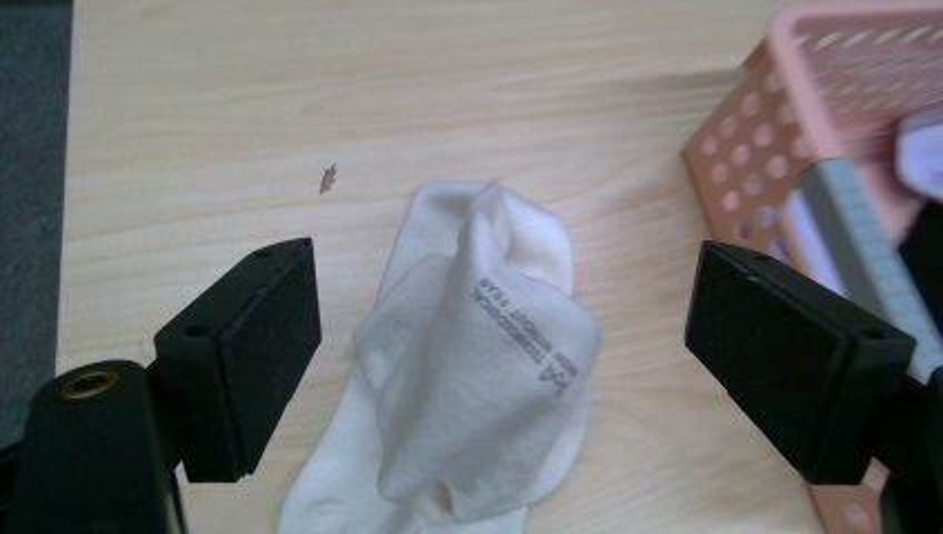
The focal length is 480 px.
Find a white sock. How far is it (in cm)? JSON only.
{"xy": [452, 439], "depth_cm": 13.7}
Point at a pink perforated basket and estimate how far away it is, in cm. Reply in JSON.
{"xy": [844, 65], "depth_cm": 21.8}
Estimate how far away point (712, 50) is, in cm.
28.6
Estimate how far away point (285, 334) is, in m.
0.088
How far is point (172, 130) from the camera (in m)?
0.225
